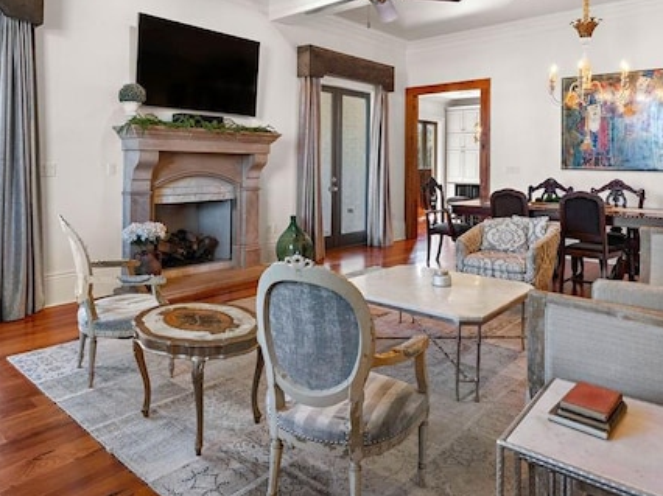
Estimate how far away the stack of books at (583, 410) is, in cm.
147.9
